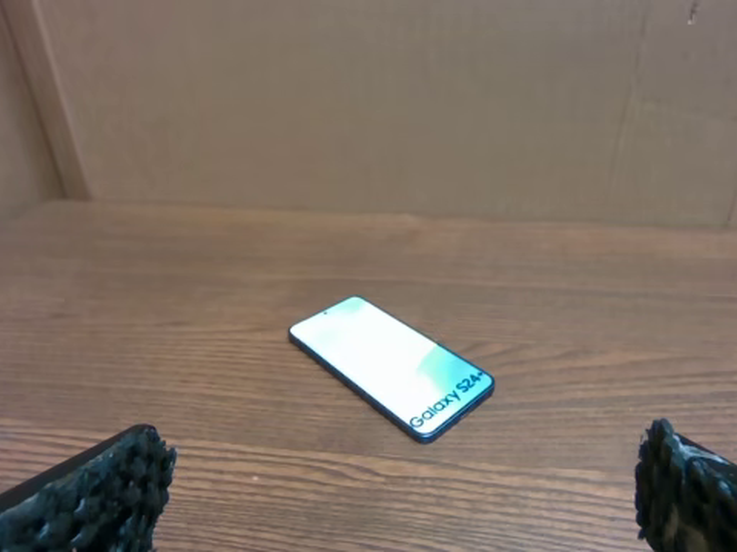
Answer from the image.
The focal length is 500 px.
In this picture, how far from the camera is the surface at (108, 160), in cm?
67 cm.
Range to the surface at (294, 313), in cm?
The surface at (294, 313) sits about 44 cm away.
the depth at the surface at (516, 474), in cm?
Maybe 29 cm.
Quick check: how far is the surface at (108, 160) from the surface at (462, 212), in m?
I'd say 0.46 m.
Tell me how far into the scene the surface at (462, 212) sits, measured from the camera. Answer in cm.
The depth is 62 cm.
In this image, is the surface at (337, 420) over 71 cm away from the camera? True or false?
false
